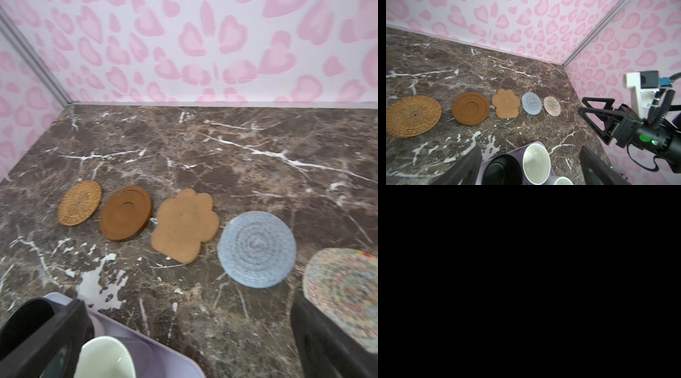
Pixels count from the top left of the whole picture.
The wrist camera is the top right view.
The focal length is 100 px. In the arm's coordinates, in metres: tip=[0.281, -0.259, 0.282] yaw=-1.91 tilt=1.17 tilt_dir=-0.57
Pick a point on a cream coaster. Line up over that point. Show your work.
Cream coaster: pixel (552, 106)
Where the gripper would land: (488, 166)
Gap right in the image ≈ 0.274 m
Gap up in the image ≈ 0.249 m
Image right, in the arm's axes = (cos(yaw), sin(yaw)) = (cos(-1.91), sin(-1.91)) = (-0.333, -0.943)
Image up, in the arm's axes = (-sin(yaw), cos(yaw)) = (0.943, -0.333)
Move = gap right × image right + gap up × image up = 0.274 × (-0.333, -0.943) + 0.249 × (0.943, -0.333) = (0.144, -0.341) m
New position = tip + move = (0.281, -0.259) + (0.144, -0.341) = (0.425, -0.600) m
Distance to move = √(0.144² + (-0.341)²) = 0.370 m
Lined up before moving (within 0.02 m)? 0.370 ≥ 0.02, so no
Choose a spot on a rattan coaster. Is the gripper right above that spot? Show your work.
Rattan coaster: pixel (412, 116)
Where the gripper would land: (488, 166)
Gap right in the image ≈ -0.197 m
Gap up in the image ≈ 0.103 m
Image right, in the arm's axes = (cos(yaw), sin(yaw)) = (cos(-1.91), sin(-1.91)) = (-0.333, -0.943)
Image up, in the arm's axes = (-sin(yaw), cos(yaw)) = (0.943, -0.333)
Move = gap right × image right + gap up × image up = -0.197 × (-0.333, -0.943) + 0.103 × (0.943, -0.333) = (0.163, 0.151) m
New position = tip + move = (0.281, -0.259) + (0.163, 0.151) = (0.444, -0.108) m
Distance to move = √(0.163² + 0.151²) = 0.222 m
Lined up (within 0.02 m)? 0.222 ≥ 0.02, so no
